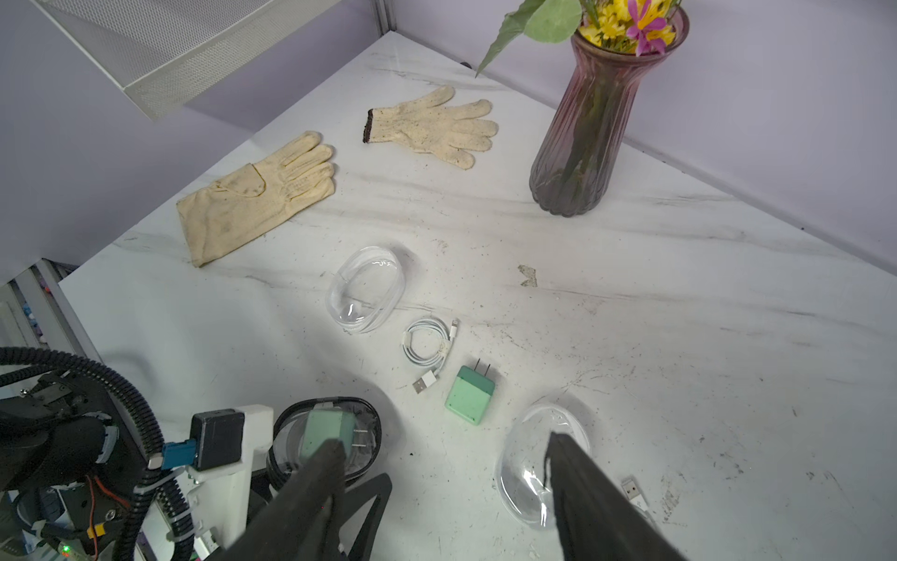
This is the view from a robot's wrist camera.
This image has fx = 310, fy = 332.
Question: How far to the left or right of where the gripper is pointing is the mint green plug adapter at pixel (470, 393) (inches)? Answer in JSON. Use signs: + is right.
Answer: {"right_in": 1.1}

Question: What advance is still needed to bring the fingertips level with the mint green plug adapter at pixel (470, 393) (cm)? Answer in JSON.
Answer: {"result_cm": 18.2}

